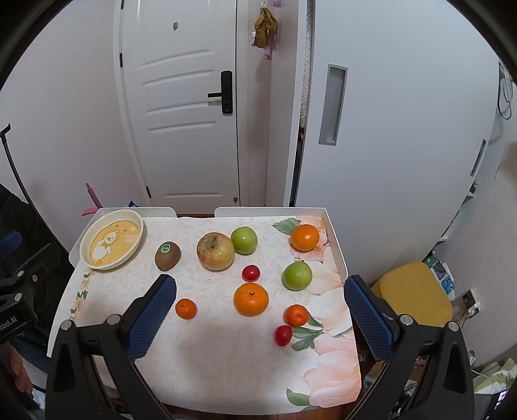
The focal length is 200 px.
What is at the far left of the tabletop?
It is a shallow pale dish with a yellow cartoon picture inside.
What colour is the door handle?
Black
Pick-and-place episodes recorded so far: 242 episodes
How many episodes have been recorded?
242 episodes
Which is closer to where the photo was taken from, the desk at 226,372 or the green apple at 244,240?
desk
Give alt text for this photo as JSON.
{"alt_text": "Robot gripper arms over a table with a floral cover, holding assorted fruit and a shallow dish, with a door behind"}
